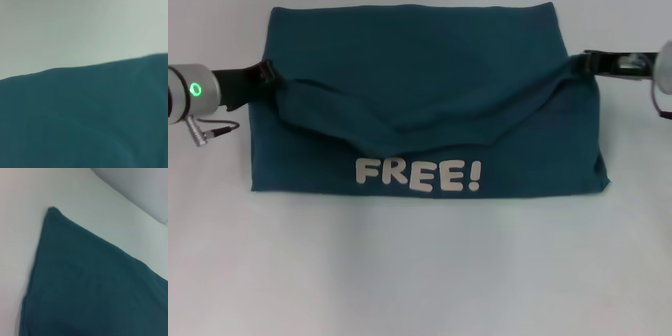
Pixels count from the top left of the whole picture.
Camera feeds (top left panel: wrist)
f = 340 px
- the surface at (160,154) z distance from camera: 36.6 centimetres
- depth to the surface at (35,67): 59.7 centimetres
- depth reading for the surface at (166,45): 50.6 centimetres
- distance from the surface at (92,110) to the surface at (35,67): 18.2 centimetres
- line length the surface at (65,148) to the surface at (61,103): 8.9 centimetres
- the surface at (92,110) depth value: 45.5 centimetres
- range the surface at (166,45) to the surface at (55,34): 24.1 centimetres
